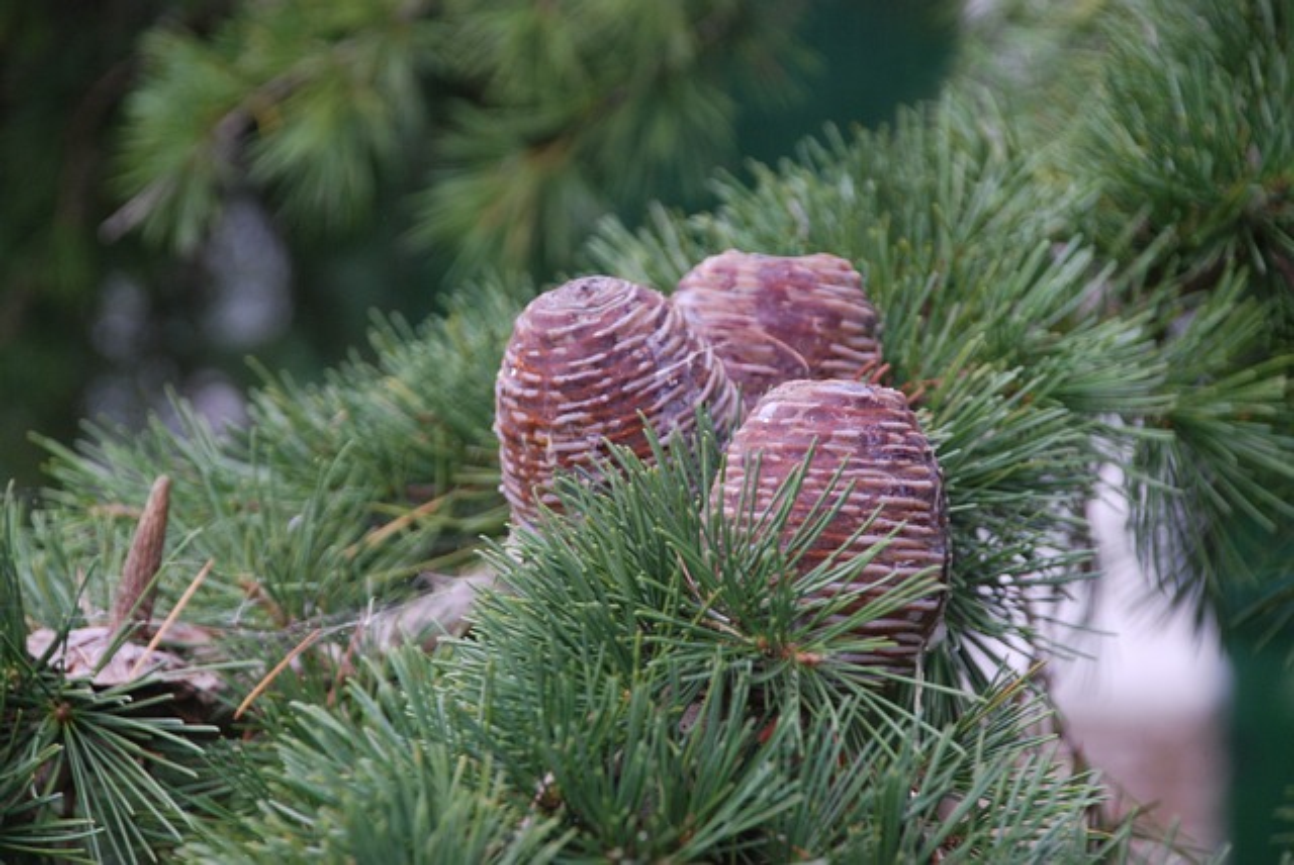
How wide does the hand have to open to take the brown twig located at (x=142, y=560)? -> 0.9 cm, roughly.
What width must the gripper clear to close on the purple-brown cone located at (x=597, y=385)? -> Best guess: 5.0 cm.
What's the span of the brown twig located at (x=142, y=560) along its longest direction? -> Probably 3.9 cm.
